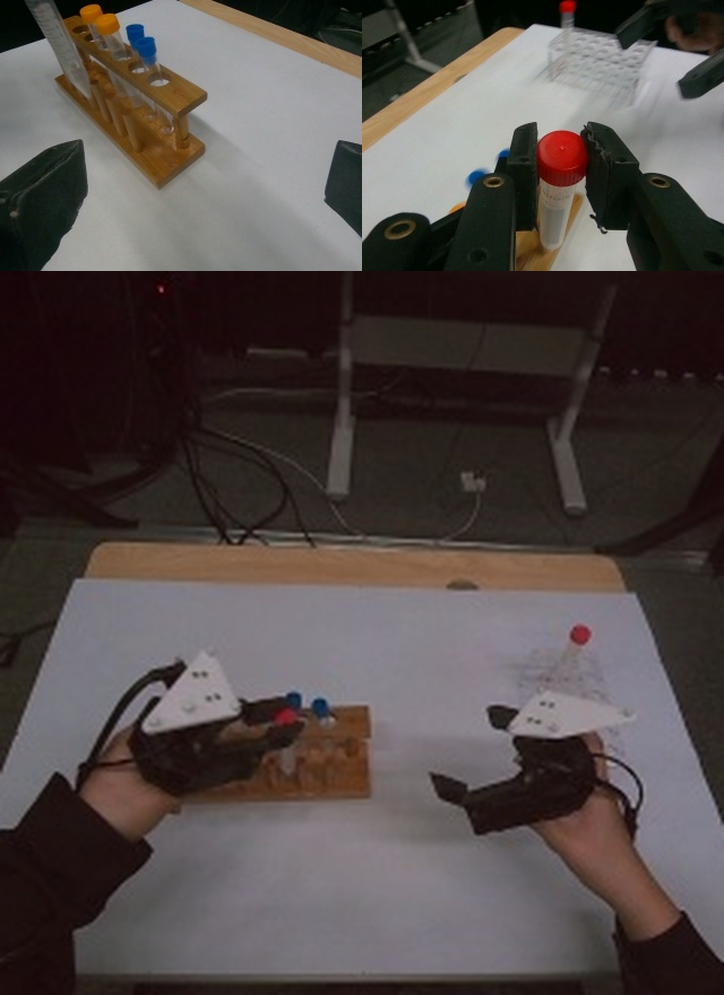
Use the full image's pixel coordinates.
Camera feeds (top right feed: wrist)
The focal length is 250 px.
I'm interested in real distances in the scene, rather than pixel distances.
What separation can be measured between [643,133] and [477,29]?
80.65 inches

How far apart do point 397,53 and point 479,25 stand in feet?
2.70

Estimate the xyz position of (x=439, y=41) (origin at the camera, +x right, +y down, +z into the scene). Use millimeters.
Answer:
(-835, -762, 1959)

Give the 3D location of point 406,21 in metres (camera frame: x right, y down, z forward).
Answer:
(-1.103, -0.921, 1.956)

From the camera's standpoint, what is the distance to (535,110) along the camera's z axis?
0.41m

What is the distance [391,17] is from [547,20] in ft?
3.21

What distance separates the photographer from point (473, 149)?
35.8cm

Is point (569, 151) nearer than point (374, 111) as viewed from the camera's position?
Yes

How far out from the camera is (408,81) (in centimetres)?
158.7

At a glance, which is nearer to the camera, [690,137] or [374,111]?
[690,137]

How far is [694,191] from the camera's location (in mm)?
289

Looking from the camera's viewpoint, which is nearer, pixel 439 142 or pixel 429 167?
pixel 429 167

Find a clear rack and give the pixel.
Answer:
[598,61]

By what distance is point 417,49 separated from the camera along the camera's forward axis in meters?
1.90

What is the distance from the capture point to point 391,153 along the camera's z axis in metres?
0.36

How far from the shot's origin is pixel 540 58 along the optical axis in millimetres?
518

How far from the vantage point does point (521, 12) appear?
143.3cm

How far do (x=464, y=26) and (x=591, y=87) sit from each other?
2036 millimetres
